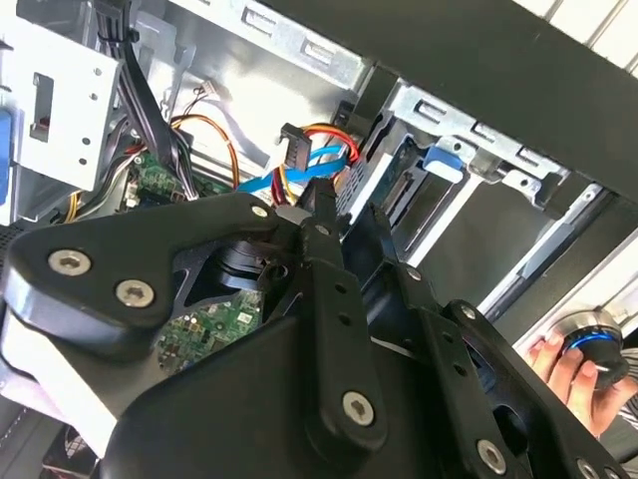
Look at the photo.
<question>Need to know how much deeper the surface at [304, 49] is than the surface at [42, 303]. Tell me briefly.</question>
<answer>Approximately 8 cm.</answer>
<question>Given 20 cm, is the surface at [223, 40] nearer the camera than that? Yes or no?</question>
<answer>no</answer>
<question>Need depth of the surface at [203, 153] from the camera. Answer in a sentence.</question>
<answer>That's 33 cm.</answer>
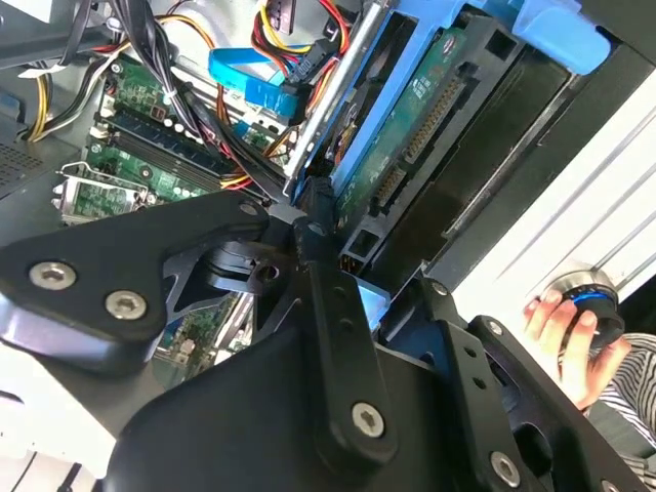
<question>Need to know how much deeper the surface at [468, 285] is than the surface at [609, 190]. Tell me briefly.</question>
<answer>Approximately 6 cm.</answer>
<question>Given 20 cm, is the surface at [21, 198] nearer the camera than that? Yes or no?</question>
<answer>no</answer>
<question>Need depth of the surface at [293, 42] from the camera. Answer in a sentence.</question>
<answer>That's 31 cm.</answer>
